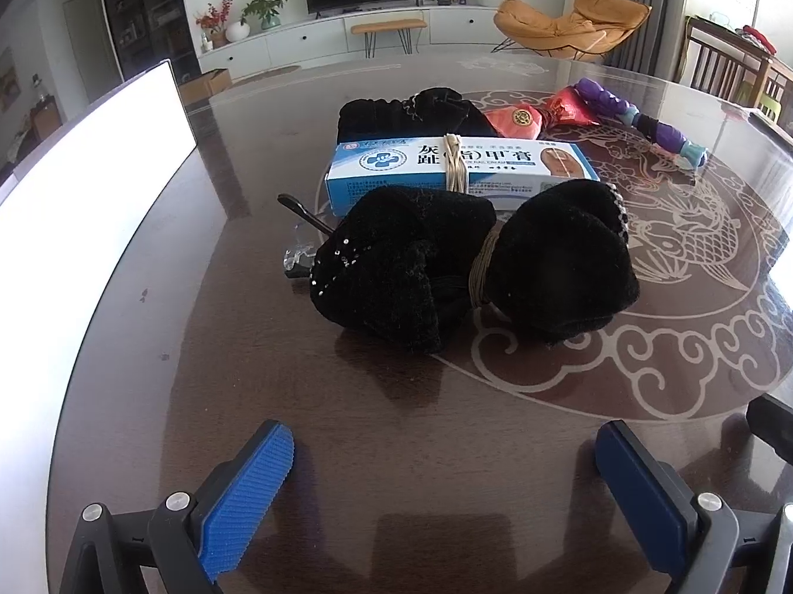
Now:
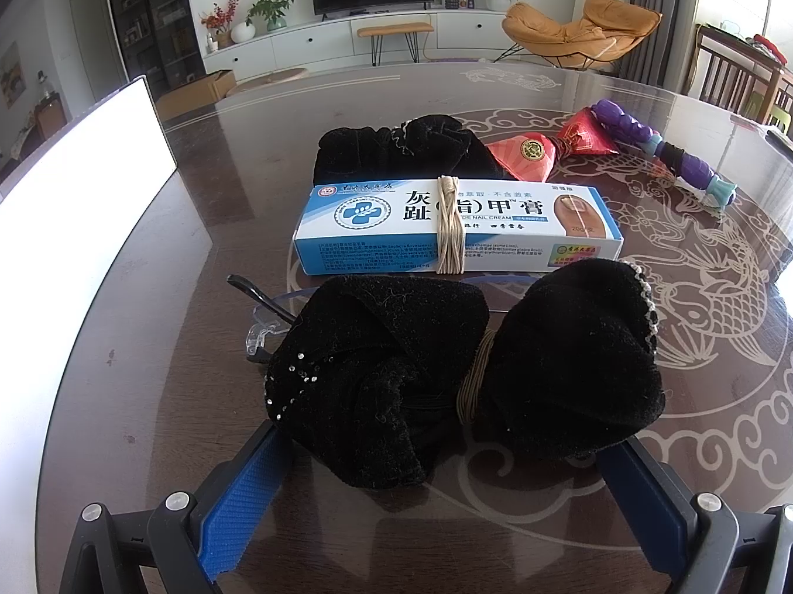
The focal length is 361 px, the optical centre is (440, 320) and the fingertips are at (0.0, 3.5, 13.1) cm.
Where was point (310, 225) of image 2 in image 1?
[339, 169]
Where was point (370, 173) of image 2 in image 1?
[386, 133]
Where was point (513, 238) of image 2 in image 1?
[507, 177]
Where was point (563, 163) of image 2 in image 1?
[549, 132]
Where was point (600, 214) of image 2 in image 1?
[579, 162]
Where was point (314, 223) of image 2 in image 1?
[342, 168]
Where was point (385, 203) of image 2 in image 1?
[401, 153]
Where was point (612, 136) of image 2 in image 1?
[594, 111]
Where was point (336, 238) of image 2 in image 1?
[362, 178]
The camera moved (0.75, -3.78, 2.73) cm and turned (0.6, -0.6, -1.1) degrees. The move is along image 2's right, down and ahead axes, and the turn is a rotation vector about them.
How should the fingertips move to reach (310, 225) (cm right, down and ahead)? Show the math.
Match in image 1: (339, 169)
Lens distortion: too large to triangulate
Depth: about 15.0 cm
Right of the camera: about -5.8 cm
Down from the camera: about -4.2 cm
From the fingertips = (right, down, depth) - fingertips = (-5.8, -4.2, 15.0) - (0.0, 3.5, 13.1) = (-5.8, -7.7, 1.9) cm
Between the fingers? no
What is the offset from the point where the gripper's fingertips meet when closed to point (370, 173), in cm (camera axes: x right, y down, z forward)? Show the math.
Match in image 1: (386, 133)
Lens distortion: too large to triangulate
Depth: about 18.3 cm
Right of the camera: about -3.8 cm
Down from the camera: about -8.1 cm
From the fingertips = (right, down, depth) - fingertips = (-3.8, -8.1, 18.3) - (0.0, 3.5, 13.1) = (-3.8, -11.6, 5.2) cm
Between the fingers? no
